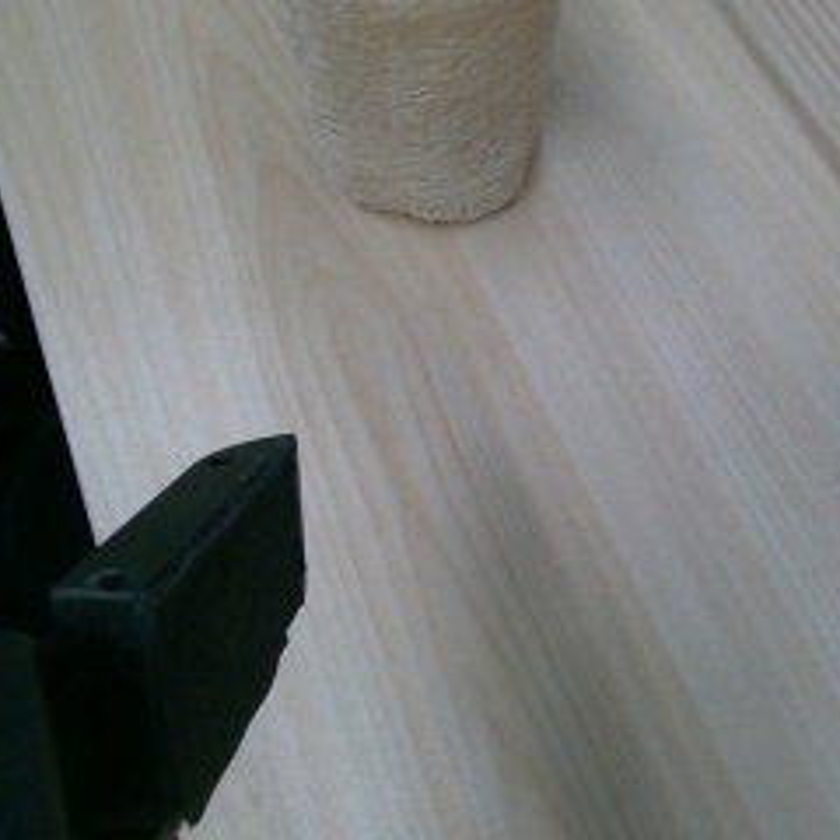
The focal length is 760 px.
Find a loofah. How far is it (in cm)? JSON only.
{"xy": [421, 71], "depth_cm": 15.3}
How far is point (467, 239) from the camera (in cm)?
19.7
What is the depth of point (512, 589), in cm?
16.8
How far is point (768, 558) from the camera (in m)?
0.169
